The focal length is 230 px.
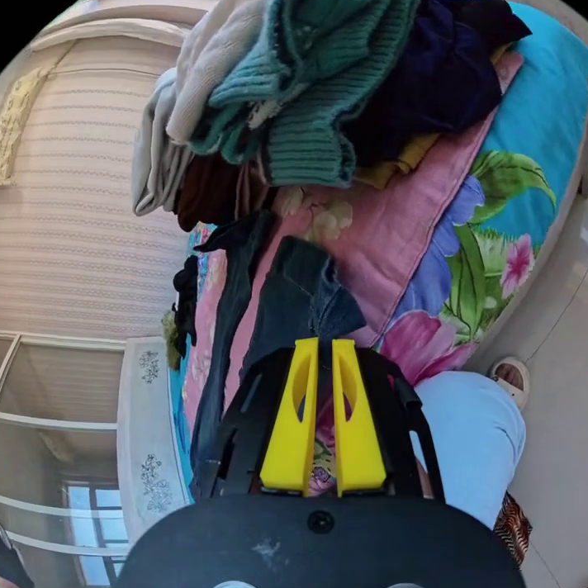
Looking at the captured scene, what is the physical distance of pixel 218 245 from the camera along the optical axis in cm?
49.6

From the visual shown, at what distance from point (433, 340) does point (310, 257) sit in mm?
170

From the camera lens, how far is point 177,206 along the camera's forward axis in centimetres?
44.4

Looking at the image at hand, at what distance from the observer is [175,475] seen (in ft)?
3.532

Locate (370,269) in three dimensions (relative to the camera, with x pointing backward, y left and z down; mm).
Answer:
(-214, -72, -25)

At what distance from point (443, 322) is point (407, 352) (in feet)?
0.149

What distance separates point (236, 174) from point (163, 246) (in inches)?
64.29

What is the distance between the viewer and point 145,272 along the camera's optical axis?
1.772 metres

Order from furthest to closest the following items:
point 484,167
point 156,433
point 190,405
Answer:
1. point 156,433
2. point 190,405
3. point 484,167

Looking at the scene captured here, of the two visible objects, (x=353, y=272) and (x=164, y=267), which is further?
(x=164, y=267)

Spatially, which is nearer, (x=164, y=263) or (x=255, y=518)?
(x=255, y=518)

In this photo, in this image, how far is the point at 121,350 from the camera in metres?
1.899

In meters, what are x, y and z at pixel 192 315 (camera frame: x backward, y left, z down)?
(-1.000, 0.462, 0.081)

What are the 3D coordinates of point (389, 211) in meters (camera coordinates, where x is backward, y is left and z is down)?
(-0.200, -0.086, -0.079)

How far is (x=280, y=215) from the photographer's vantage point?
39.6 centimetres

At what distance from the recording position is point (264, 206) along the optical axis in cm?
45.8

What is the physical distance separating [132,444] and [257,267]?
1611mm

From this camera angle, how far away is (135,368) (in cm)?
166.1

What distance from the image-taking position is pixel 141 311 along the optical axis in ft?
6.240

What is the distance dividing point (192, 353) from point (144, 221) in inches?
49.41

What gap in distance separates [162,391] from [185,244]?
1.178 m

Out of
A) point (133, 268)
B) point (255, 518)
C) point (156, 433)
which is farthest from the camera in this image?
point (133, 268)

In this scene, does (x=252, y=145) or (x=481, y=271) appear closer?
(x=481, y=271)
